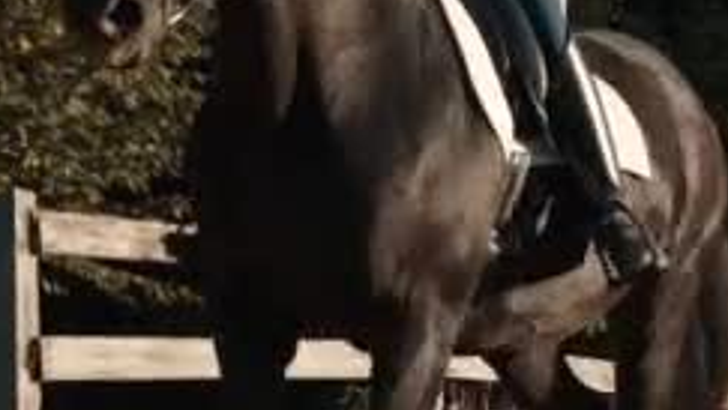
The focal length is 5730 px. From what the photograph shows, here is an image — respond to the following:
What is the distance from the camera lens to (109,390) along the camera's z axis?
137 feet

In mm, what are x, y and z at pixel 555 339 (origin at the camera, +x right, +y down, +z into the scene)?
(597, 420, 17854)

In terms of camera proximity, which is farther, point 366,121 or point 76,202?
point 76,202

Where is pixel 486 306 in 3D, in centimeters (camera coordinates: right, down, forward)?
(35, 29, 1620)

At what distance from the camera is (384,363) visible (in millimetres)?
14614

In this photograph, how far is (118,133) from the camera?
34.4 m

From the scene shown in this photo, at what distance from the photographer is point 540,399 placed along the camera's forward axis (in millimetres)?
18383

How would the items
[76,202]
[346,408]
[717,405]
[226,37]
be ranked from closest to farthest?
[226,37], [717,405], [346,408], [76,202]

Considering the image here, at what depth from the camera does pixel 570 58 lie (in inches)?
648

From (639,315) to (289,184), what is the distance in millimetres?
4293

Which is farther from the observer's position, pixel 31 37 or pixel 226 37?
pixel 31 37

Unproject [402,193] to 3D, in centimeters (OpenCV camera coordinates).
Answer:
(10, -3, 1438)

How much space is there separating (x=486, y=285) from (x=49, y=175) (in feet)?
57.3

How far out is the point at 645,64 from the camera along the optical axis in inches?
740

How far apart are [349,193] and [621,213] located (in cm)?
250

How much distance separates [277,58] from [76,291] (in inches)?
977

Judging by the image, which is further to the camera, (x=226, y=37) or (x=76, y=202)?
(x=76, y=202)

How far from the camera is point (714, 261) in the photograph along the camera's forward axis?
19.1 m

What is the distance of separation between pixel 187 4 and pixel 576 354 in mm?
16685

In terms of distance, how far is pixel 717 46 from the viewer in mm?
45813

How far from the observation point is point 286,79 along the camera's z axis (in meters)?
14.1

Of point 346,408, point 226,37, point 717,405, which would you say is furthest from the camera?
point 346,408

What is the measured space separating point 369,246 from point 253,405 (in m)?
0.76
